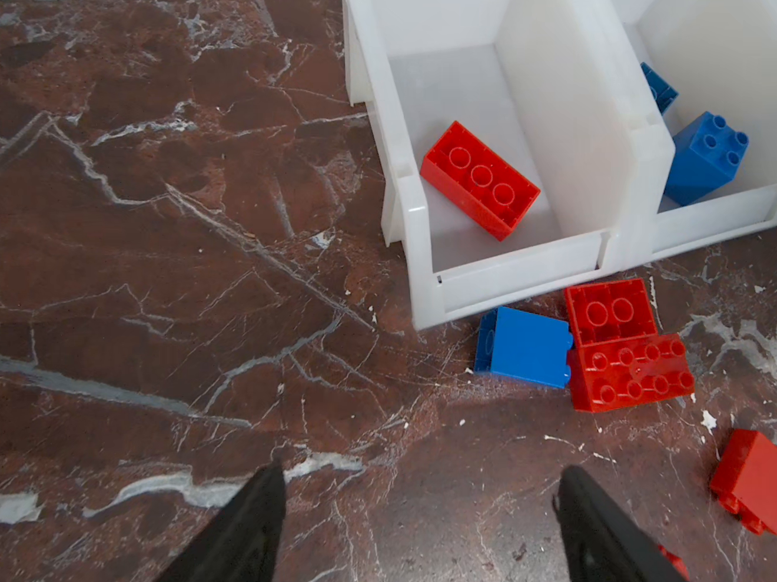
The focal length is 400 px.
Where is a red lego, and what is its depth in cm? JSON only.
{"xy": [467, 171], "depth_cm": 23.7}
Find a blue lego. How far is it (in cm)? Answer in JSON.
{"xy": [523, 340], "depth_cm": 20.1}
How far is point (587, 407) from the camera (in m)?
0.213
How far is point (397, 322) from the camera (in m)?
0.226
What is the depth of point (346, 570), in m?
0.192
